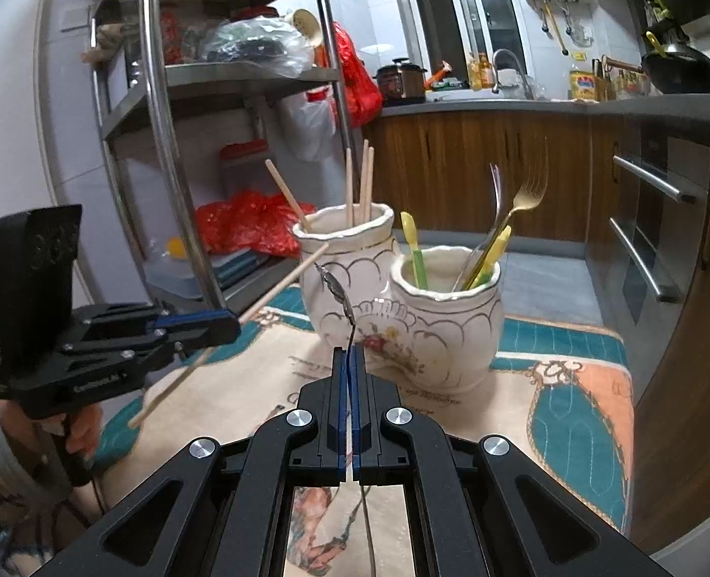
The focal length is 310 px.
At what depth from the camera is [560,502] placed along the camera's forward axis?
4.4 cm

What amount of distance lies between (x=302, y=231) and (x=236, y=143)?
75.6 centimetres

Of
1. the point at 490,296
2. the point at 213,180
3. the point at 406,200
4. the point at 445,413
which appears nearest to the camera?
the point at 490,296

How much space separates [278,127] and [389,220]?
1002mm

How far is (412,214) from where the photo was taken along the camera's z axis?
66.37 inches

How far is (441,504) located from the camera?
2.01 inches

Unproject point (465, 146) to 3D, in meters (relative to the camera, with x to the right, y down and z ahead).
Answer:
(0.544, -0.687, 1.343)

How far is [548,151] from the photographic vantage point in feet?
3.765

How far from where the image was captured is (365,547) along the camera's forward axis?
0.138 meters

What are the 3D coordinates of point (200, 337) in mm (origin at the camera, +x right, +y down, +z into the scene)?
(-88, 28, 160)

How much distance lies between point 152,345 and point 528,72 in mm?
2202

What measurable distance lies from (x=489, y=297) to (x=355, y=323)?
101mm

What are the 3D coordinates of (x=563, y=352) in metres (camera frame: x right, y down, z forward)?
(0.192, 0.060, 0.237)

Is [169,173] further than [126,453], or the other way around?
[169,173]

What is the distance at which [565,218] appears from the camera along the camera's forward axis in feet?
4.138

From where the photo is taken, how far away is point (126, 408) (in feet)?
0.825

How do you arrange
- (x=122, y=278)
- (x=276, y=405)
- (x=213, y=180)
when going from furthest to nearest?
(x=213, y=180), (x=122, y=278), (x=276, y=405)

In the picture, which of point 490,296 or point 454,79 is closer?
point 490,296

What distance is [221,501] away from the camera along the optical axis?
6.0 cm

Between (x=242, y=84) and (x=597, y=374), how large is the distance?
774 millimetres

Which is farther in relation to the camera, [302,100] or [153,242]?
[302,100]

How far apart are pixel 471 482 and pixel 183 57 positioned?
790 millimetres

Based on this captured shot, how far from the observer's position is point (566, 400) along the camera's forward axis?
0.197 meters
